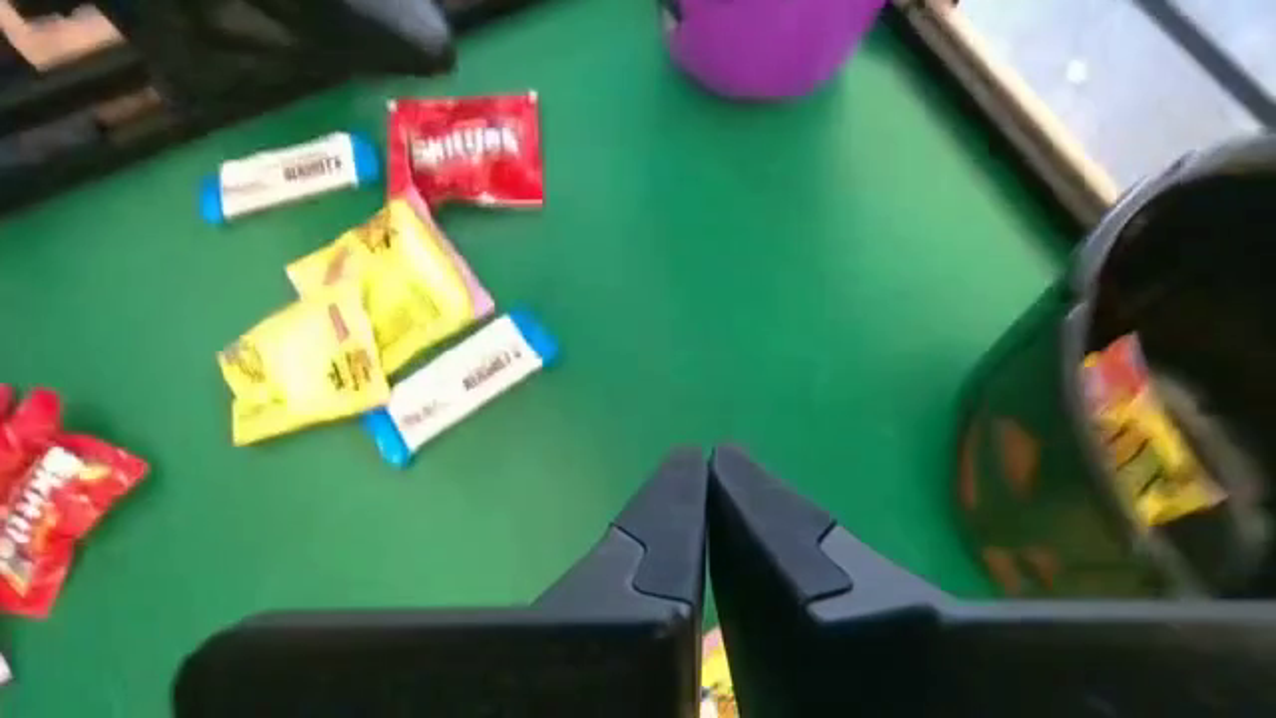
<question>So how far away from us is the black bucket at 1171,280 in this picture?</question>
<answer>approximately 10.2 in</answer>
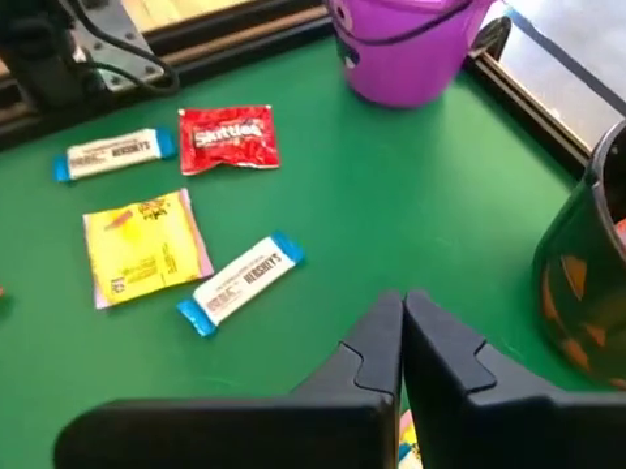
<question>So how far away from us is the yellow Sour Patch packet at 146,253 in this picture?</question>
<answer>approximately 12.4 in</answer>
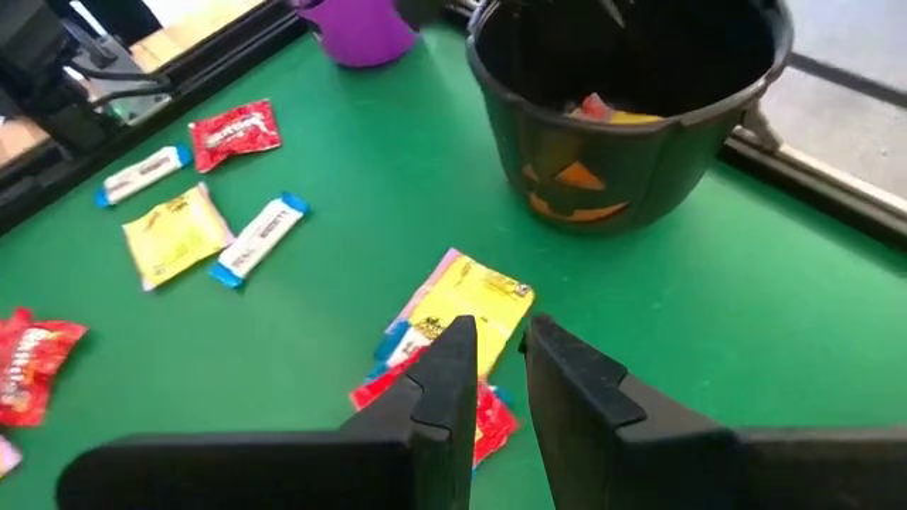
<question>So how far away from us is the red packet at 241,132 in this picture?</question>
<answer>approximately 17.9 in</answer>
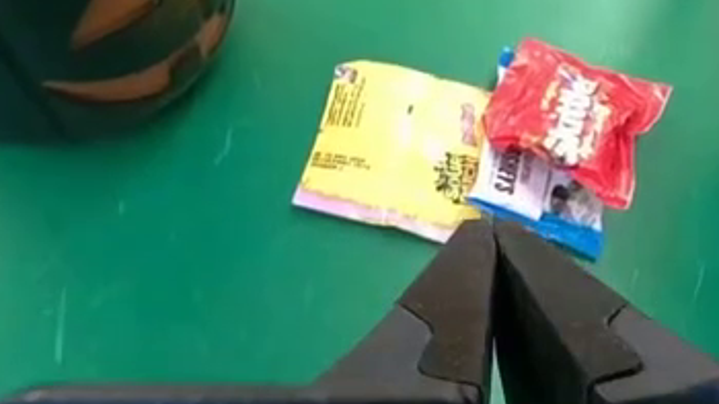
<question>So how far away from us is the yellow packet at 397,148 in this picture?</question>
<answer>approximately 11.3 in</answer>
